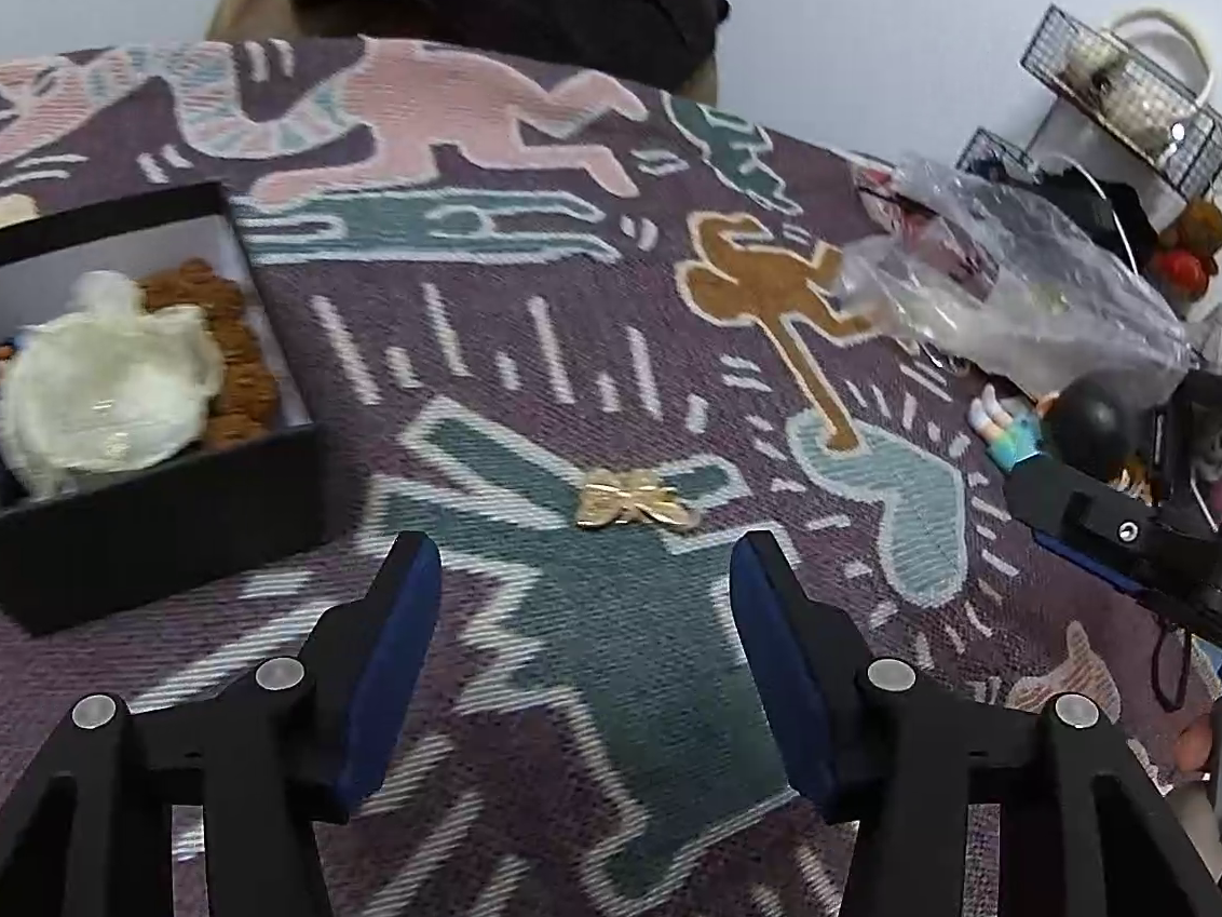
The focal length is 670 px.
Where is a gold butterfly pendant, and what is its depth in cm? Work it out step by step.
Position in the image: (614, 496)
Edge pixels: (579, 498), (682, 501)
Span in the image = √((682 - 579)² + (501 - 498)²) = 103 px
True span ≈ 3.8 cm
Depth = focal length · true span / span in the image = 670 · 3.8 / 103 = 24.7 cm
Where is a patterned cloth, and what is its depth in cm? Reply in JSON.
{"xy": [524, 277], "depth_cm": 31.1}
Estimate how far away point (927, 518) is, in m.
0.28
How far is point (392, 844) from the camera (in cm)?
13.5
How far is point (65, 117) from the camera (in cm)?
28.3
